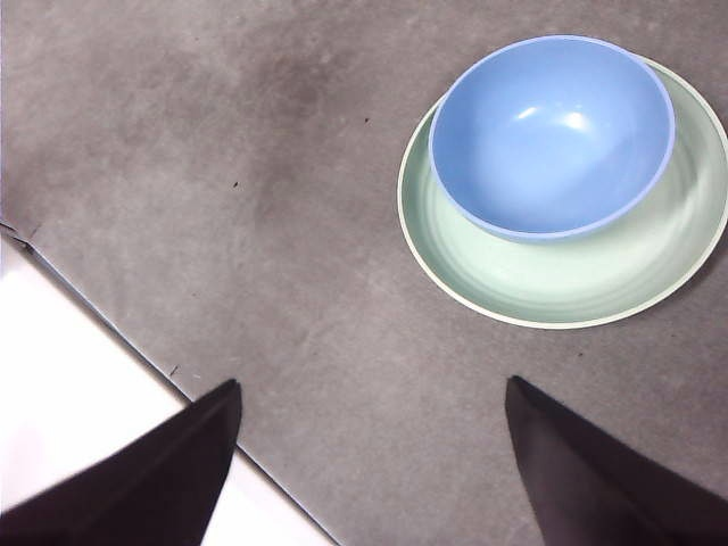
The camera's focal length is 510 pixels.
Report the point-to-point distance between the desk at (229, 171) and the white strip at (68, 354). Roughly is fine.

20 cm

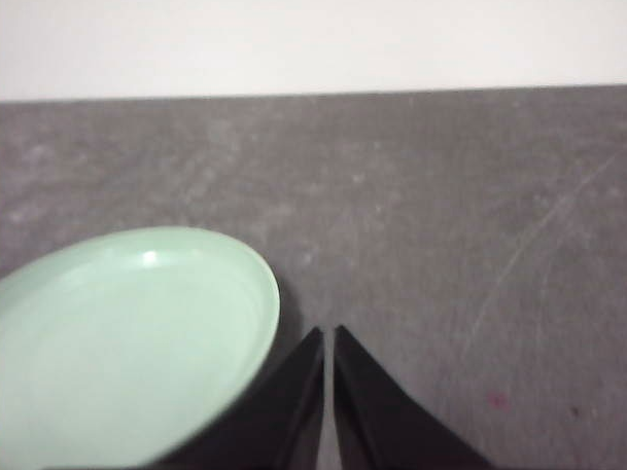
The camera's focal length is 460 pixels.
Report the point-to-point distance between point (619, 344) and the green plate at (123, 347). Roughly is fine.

30 cm

